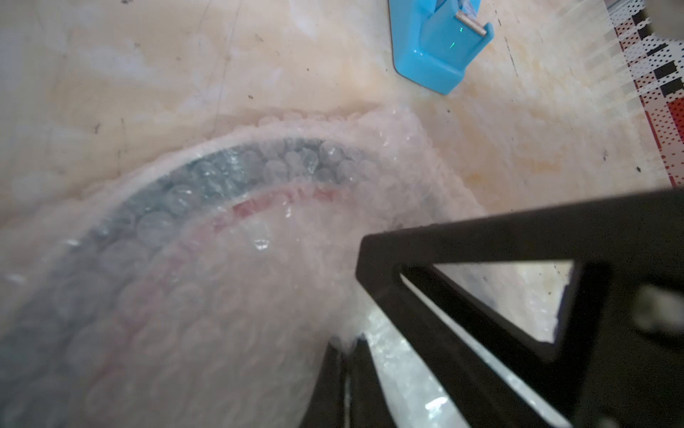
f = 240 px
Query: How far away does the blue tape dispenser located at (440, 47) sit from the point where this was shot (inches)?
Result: 5.9 inches
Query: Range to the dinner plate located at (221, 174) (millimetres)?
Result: 92 millimetres
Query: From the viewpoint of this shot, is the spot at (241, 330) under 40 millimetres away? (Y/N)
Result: N
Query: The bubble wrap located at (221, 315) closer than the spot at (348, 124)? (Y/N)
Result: Y
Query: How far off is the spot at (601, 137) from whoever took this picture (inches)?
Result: 11.4 inches
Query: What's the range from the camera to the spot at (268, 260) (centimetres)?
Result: 9.5 centimetres
